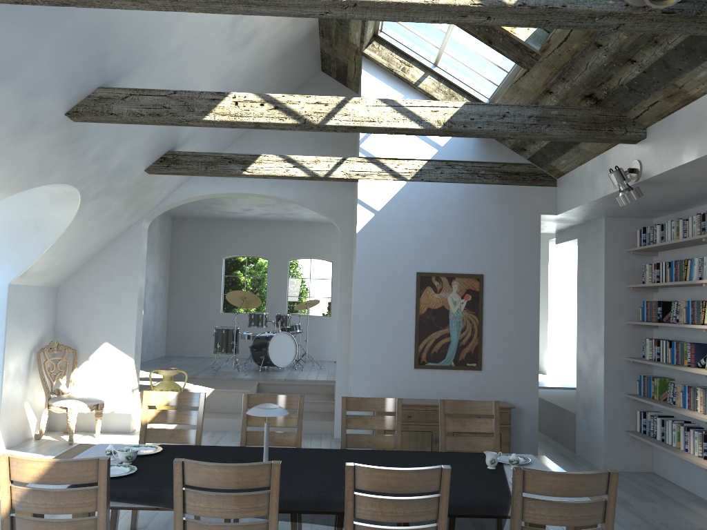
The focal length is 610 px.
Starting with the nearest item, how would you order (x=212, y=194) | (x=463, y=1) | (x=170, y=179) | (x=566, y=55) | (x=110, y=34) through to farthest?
(x=463, y=1) < (x=110, y=34) < (x=566, y=55) < (x=170, y=179) < (x=212, y=194)

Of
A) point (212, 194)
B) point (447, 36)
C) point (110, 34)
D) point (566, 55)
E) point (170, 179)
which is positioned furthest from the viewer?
point (212, 194)

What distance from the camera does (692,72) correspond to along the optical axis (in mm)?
3957

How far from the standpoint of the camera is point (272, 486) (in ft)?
8.76

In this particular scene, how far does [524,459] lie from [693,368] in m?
2.58

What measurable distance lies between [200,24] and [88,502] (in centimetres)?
385

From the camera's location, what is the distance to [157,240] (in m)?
12.0

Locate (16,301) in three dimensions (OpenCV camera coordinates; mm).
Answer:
(-3758, 412, 6836)

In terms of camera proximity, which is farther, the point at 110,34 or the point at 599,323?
the point at 599,323

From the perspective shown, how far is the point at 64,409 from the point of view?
279 inches

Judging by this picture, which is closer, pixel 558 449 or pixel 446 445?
pixel 446 445

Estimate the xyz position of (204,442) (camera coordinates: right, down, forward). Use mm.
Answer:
(-1783, 2130, 7336)

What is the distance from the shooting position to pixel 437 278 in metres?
6.70

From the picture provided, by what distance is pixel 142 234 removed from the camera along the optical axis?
26.1 feet

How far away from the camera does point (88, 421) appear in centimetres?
774

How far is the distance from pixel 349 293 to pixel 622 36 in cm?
469

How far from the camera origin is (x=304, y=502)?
3.07 meters

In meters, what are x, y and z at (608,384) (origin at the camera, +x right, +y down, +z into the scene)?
(2.78, 1.30, 6.68)

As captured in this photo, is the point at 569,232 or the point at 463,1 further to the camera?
the point at 569,232

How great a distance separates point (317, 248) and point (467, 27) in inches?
332

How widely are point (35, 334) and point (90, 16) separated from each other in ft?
15.0

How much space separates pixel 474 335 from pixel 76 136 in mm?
4362

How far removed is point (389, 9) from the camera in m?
2.89
